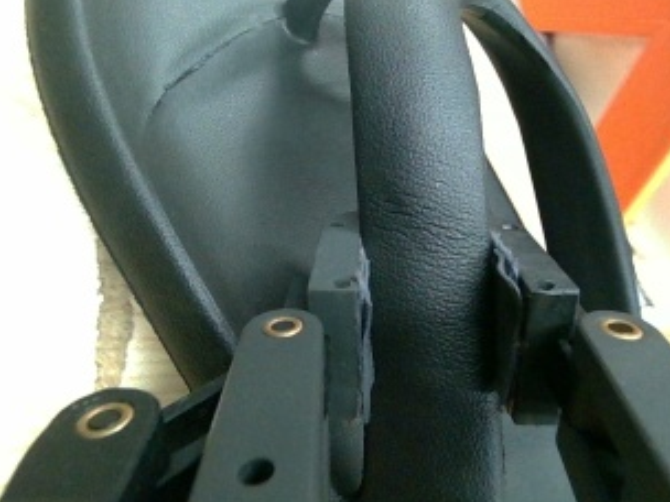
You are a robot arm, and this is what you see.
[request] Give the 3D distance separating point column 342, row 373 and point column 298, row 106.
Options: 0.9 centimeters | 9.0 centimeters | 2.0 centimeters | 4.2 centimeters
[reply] 9.0 centimeters
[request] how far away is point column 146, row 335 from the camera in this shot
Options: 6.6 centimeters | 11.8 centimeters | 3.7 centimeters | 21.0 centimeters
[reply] 11.8 centimeters
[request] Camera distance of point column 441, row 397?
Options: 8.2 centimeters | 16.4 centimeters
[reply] 8.2 centimeters
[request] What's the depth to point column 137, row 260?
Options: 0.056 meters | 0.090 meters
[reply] 0.090 meters
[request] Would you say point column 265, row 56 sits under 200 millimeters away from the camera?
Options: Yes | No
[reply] Yes
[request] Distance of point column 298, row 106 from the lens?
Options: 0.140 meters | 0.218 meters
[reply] 0.140 meters
